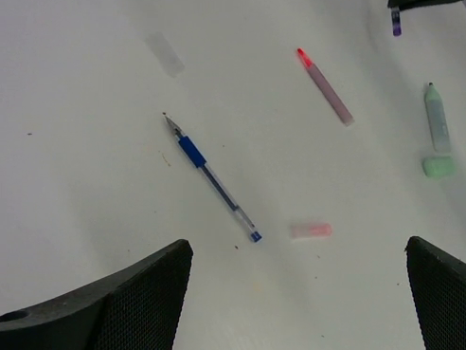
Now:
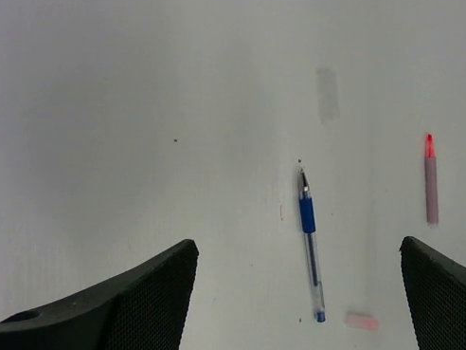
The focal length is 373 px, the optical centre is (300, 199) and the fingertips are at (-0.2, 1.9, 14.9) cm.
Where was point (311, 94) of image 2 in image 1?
[148, 59]
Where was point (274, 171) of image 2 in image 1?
[140, 128]
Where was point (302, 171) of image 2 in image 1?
[169, 119]
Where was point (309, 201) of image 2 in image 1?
[186, 139]
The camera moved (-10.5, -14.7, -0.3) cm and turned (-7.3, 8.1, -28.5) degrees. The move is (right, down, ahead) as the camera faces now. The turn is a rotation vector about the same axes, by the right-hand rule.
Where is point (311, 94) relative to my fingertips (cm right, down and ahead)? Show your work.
In image 1: (148, 59)
Lens distortion: small
Without the rotation = (148, 59) rotated by (7.3, -8.1, 28.5) degrees = (183, -85)
Parallax in y = -85 - 94 = -179 px
Pixels from centre = -85 - 199 = -284 px
Depth = (focal length × move down - pixels from centre × move ahead) / parallax = (373 × (-14.7) - (-284) × (-0.3)) / (-179) = (-5483.1 - 85.2) / (-179) = -5568.3 / (-179) = 31.1 cm
Right of the camera = (x - centre x) × depth / focal length = (311 - 300) × 31.1 / 373 = 0.9 cm
Down from the camera = (y - centre y) × depth / focal length = (94 - 199) × 31.1 / 373 = -8.8 cm
Offset = (right, down, depth) - fingertips = (0.9, -8.8, 31.1) - (-0.2, 1.9, 14.9) = (1.1, -10.7, 16.2) cm
Between the fingers? no
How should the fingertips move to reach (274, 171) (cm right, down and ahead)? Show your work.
In image 1: (140, 128)
Lens distortion: small
Without the rotation = (140, 128) rotated by (7.3, -8.1, 28.5) degrees = (140, -18)
Parallax in y = -18 - 171 = -189 px
Pixels from centre = -18 - 199 = -217 px
Depth = (focal length × move down - pixels from centre × move ahead) / parallax = (373 × (-14.7) - (-217) × (-0.3)) / (-189) = (-5483.1 - 65.1) / (-189) = -5548.2 / (-189) = 29.4 cm
Right of the camera = (x - centre x) × depth / focal length = (274 - 300) × 29.4 / 373 = -2.0 cm
Down from the camera = (y - centre y) × depth / focal length = (171 - 199) × 29.4 / 373 = -2.2 cm
Offset = (right, down, depth) - fingertips = (-2.0, -2.2, 29.4) - (-0.2, 1.9, 14.9) = (-1.8, -4.1, 14.5) cm
Between the fingers? no
